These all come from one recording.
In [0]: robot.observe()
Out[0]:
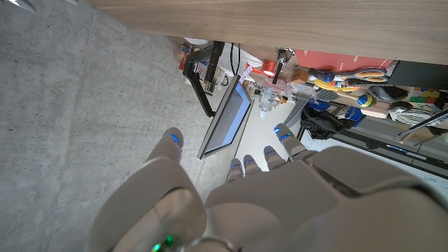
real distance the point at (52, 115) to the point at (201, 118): 99.1cm
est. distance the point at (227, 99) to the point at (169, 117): 71.6cm
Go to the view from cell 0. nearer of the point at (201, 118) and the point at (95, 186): The point at (95, 186)
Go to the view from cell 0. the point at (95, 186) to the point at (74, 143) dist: 29.5cm
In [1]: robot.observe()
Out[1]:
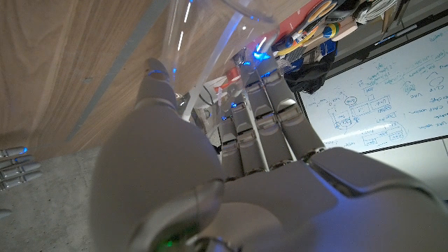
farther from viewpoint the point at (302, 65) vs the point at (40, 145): The point at (302, 65)
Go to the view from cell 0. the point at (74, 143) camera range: 78.7cm
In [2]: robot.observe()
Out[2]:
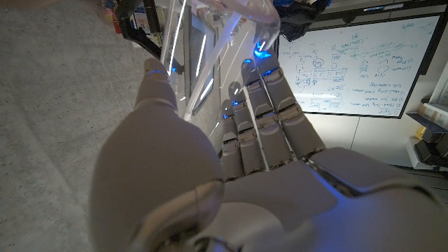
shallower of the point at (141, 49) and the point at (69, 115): The point at (69, 115)
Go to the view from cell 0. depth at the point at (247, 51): 76.3cm
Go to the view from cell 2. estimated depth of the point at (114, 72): 91.2cm
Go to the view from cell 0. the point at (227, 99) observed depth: 64.9cm
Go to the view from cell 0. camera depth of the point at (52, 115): 69.1cm
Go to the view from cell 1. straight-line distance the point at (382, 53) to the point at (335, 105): 48.9cm
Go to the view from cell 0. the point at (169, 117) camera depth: 120.8cm
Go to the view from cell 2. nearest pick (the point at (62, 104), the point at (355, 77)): The point at (62, 104)
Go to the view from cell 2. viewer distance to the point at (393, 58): 134.3cm
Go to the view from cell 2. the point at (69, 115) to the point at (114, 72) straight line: 32.2cm
